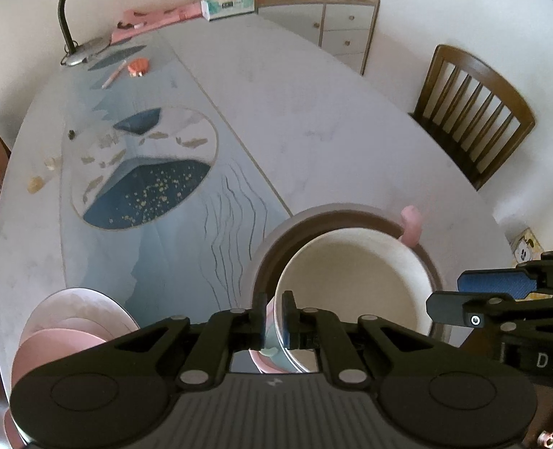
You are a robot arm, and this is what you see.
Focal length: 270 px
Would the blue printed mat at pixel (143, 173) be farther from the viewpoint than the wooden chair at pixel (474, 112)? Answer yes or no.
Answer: no
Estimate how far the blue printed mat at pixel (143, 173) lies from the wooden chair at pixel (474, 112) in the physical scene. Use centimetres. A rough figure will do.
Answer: 109 cm
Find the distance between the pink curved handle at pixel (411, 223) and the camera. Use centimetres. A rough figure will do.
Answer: 21 cm
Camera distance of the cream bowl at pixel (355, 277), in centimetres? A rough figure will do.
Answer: 18 cm
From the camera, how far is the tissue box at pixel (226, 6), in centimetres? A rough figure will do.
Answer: 65 cm
